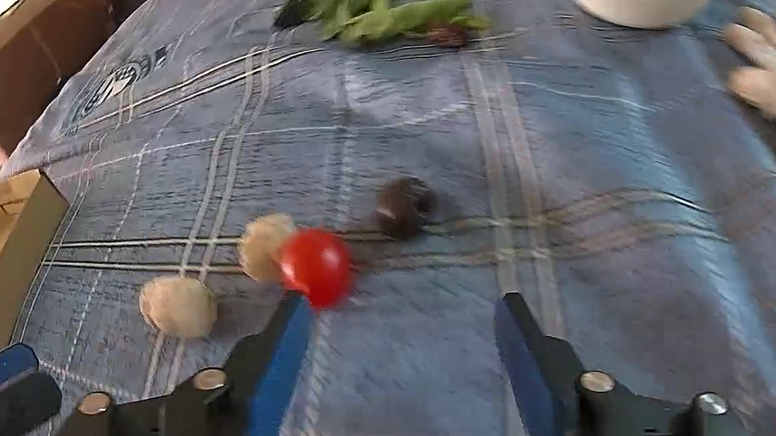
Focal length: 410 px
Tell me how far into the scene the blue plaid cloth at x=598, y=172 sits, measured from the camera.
about 15.8cm
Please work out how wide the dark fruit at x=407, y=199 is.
about 2.3cm
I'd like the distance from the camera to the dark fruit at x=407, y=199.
about 16.4cm
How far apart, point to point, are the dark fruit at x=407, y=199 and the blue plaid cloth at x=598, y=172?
about 8.0cm
